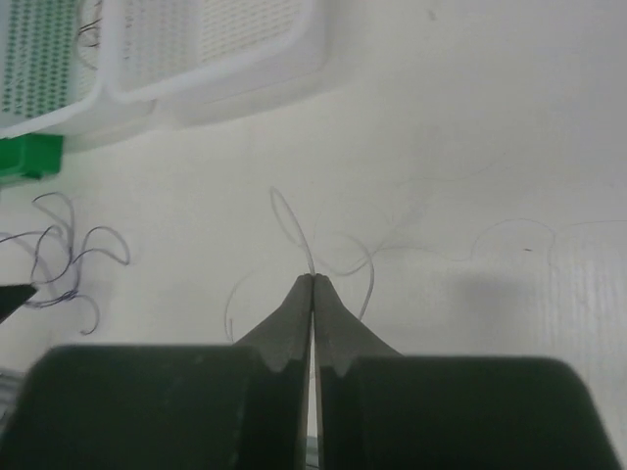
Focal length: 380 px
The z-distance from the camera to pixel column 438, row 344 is 346 mm.
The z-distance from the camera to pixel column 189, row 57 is 516 mm.
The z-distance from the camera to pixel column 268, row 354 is 71 mm.
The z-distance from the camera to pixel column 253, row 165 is 465 mm.
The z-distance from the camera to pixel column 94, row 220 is 582 mm.
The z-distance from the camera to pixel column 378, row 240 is 384 mm.
